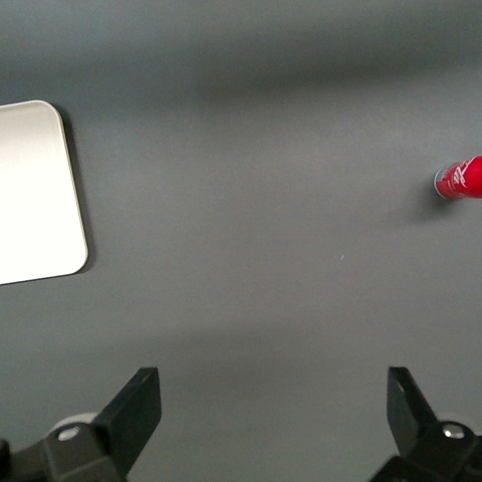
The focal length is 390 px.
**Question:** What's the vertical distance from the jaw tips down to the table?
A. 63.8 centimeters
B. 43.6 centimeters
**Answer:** B.

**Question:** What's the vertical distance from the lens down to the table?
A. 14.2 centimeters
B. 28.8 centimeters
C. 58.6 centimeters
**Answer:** C.

